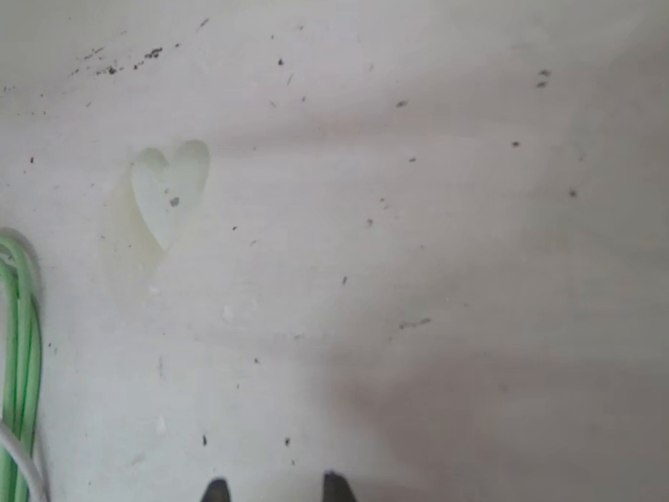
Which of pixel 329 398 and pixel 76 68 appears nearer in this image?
pixel 329 398

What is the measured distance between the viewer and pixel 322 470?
0.120m

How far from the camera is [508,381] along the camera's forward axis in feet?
0.352

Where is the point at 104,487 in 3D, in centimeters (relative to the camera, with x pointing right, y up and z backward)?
(-7.2, -6.8, -14.7)

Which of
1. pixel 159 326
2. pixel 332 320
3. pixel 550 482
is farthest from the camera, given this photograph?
pixel 159 326

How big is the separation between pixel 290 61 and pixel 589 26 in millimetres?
73

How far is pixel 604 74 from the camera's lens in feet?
0.352

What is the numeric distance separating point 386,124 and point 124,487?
124 millimetres

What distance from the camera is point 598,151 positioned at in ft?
0.348

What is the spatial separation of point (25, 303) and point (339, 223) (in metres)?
0.124

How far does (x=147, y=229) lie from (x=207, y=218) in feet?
0.081

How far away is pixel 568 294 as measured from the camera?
0.105m

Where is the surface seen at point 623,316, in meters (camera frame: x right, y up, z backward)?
(0.054, -0.011, -0.101)

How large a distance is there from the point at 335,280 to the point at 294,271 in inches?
0.48

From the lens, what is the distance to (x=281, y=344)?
0.423ft

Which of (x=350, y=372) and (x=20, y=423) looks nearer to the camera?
(x=350, y=372)

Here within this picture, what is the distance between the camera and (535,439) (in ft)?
0.342

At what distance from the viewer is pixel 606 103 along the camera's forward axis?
107mm

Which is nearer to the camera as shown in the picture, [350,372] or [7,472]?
[350,372]

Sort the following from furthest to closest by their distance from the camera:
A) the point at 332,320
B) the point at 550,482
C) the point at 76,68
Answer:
1. the point at 76,68
2. the point at 332,320
3. the point at 550,482

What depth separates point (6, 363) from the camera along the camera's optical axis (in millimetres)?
164

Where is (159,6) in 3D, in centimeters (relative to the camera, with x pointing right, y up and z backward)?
(-6.4, 8.2, -16.6)

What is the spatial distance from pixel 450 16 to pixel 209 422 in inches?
4.64
